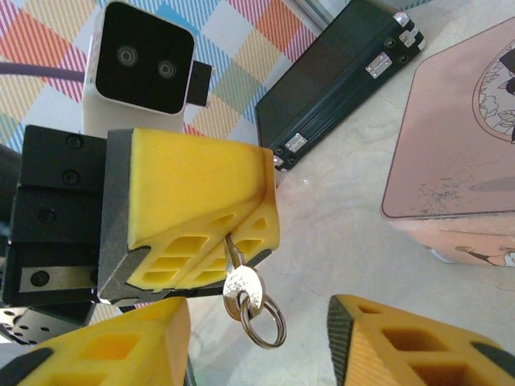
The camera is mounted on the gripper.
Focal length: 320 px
Question: Is the pink tin at (451, 137) less than 13cm from the gripper's fingertips? Return JSON.
Answer: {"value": false}

